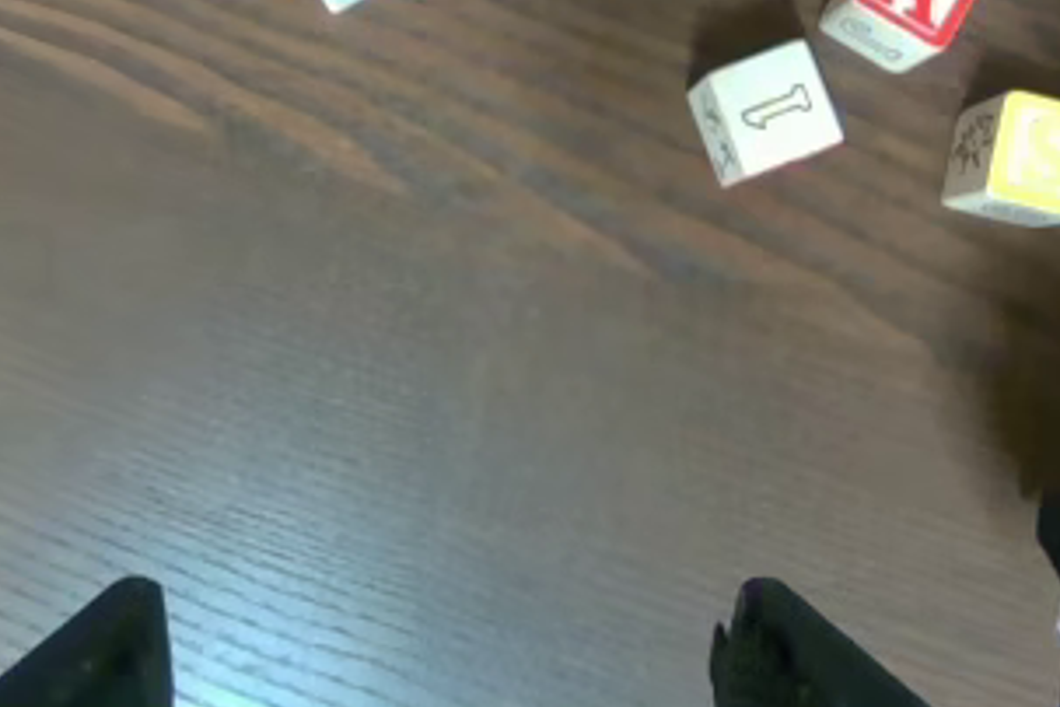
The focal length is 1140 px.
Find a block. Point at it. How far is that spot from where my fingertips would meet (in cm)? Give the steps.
Where the fingertips would meet: at (423, 646), depth ≈ 9.5 cm
Block: at (1030, 155), depth ≈ 30.6 cm
Forward = object depth − fingertip depth = 30.6 − 9.5 = 21.1 cm
Right of the fingertips ≈ 16.2 cm
Down from the fingertips ≈ -5.8 cm
Straight-line distance = √(forward² + right² + down²) = √(21.1² + 16.2² + (-5.8)²) = 27.2 cm
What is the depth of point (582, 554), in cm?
33.1
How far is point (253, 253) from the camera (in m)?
0.337
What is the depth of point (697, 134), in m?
0.338
